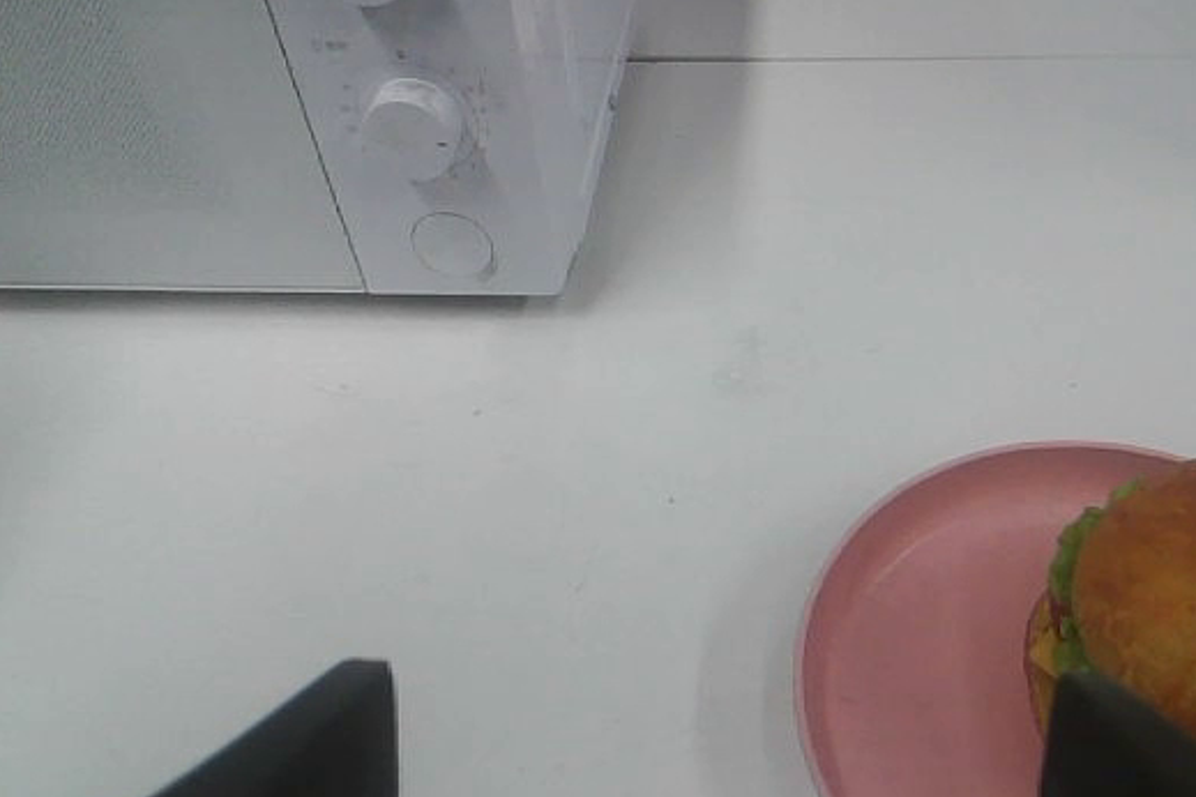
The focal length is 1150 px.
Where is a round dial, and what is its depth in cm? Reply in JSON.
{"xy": [415, 127], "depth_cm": 44.4}
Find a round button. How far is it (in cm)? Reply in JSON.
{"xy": [450, 243], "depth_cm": 50.2}
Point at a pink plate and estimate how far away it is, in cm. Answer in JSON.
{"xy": [922, 745], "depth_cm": 38.3}
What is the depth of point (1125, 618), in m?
0.329
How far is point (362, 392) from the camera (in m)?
0.512
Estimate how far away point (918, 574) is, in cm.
42.7
